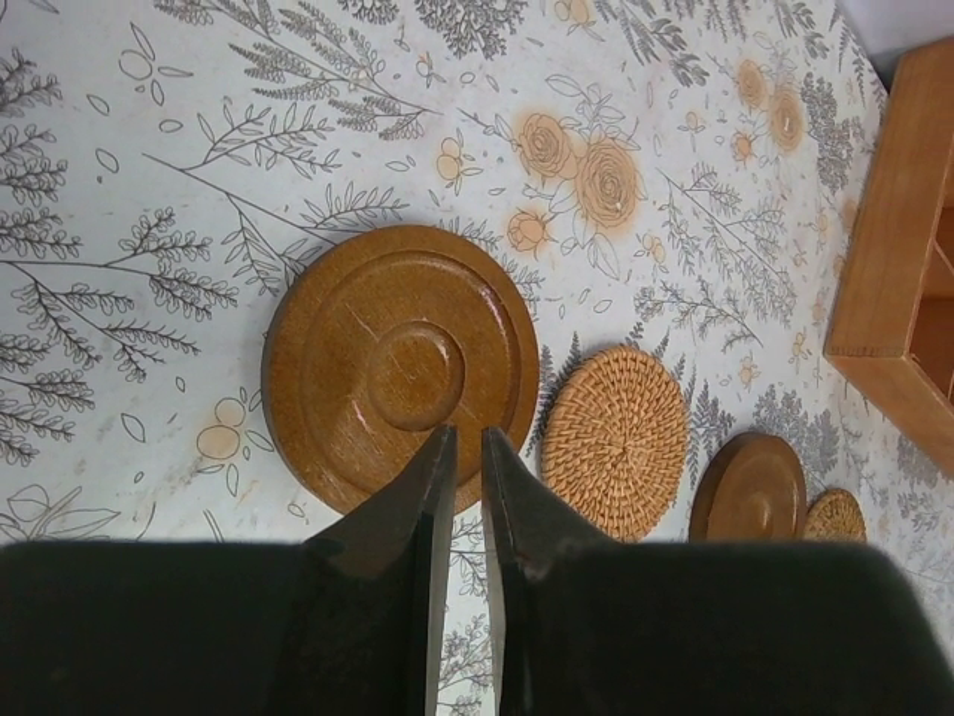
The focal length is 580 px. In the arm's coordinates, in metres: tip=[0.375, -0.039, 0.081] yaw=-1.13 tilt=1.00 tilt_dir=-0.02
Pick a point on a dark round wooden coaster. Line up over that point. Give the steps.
Dark round wooden coaster: at (403, 336)
Going straight down, the gripper lands at: (364, 415)
Gap right in the picture ≈ 0.015 m
Gap up in the picture ≈ 0.028 m
Picture right, in the arm's axes = (cos(yaw), sin(yaw)) = (cos(-1.13), sin(-1.13)) = (0.427, -0.904)
Picture up, in the arm's axes = (-sin(yaw), cos(yaw)) = (0.904, 0.427)
Move = gap right * picture right + gap up * picture up = 0.015 * (0.427, -0.904) + 0.028 * (0.904, 0.427) = (0.032, -0.002) m
Target = tip + move = (0.375, -0.039) + (0.032, -0.002) = (0.407, -0.041) m
Distance to move = sqrt(0.032^2 + (-0.002)^2) = 0.032 m
Lined up already (within 0.02 m)? 0.032 >= 0.02, so no
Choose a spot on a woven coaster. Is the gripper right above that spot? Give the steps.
Woven coaster: at (614, 443)
Going straight down, the gripper lands at: (364, 415)
Gap right in the picture ≈ 0.127 m
Gap up in the picture ≈ -0.021 m
Picture right, in the arm's axes = (cos(yaw), sin(yaw)) = (cos(-1.13), sin(-1.13)) = (0.427, -0.904)
Picture up, in the arm's axes = (-sin(yaw), cos(yaw)) = (0.904, 0.427)
Move = gap right * picture right + gap up * picture up = 0.127 * (0.427, -0.904) + (-0.021) * (0.904, 0.427) = (0.035, -0.124) m
Target = tip + move = (0.375, -0.039) + (0.035, -0.124) = (0.410, -0.163) m
Distance to move = sqrt(0.035^2 + (-0.124)^2) = 0.129 m
Lined up (within 0.02 m)? 0.129 >= 0.02, so no
